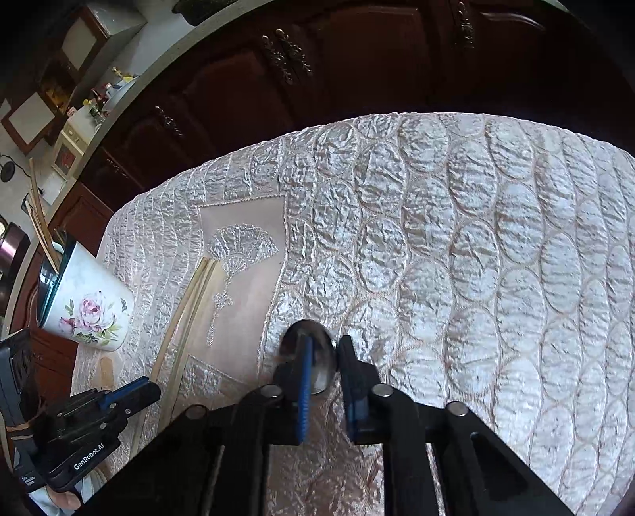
distance from camera to the surface at <347, 293> ... 5.6 in
the surface at <447, 101> depth from viewpoint ... 16.8 in
depth reading for the surface at <516, 372> ... 3.5 in
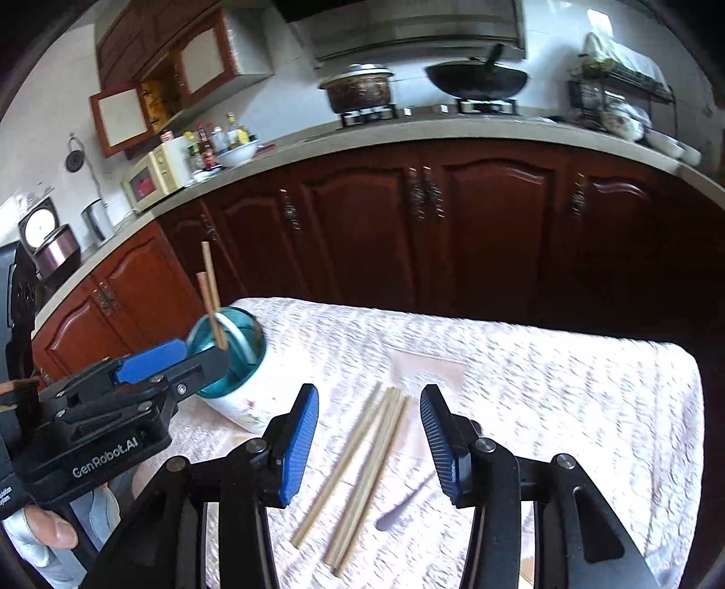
distance from camera to the surface at <235, 426> ... 14.3 in
the surface at <313, 317> depth from viewpoint ... 17.1 in
depth reading for the surface at <164, 351> ... 6.3 in
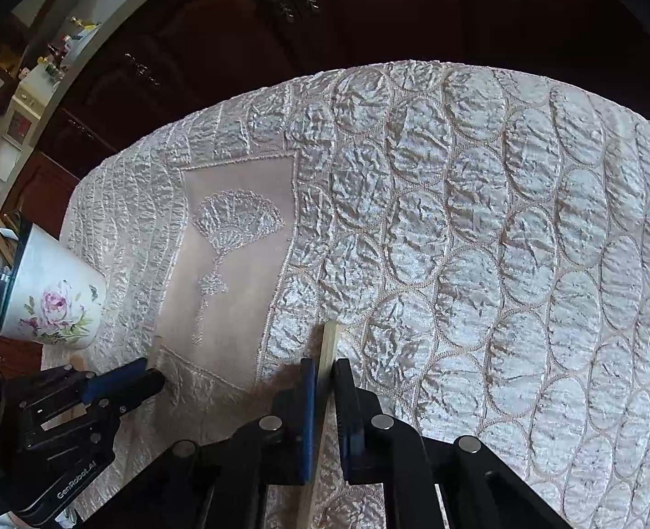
distance from camera to the surface at <243, 186> ... 6.5 in
the surface at <248, 316> depth from viewpoint ... 5.8 in
depth reading for the surface at <500, 175> ... 4.1 in
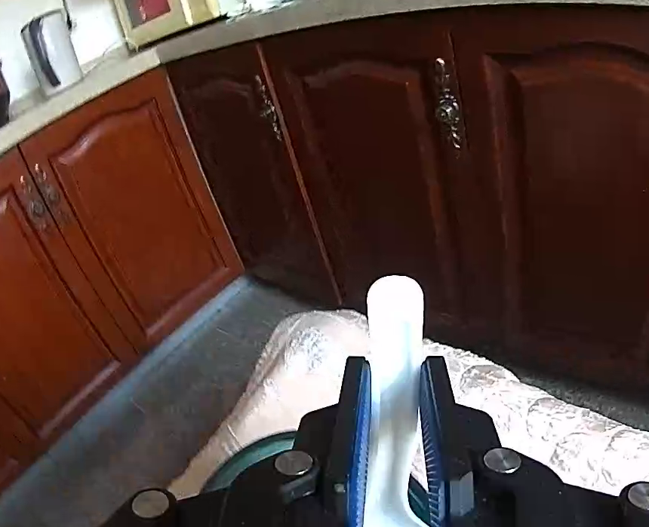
distance from camera to the surface at <383, 362> ... 4.5 in
the surface at <341, 30> depth from viewpoint ... 27.2 in
depth reading for the surface at <189, 387> ... 48.0 in
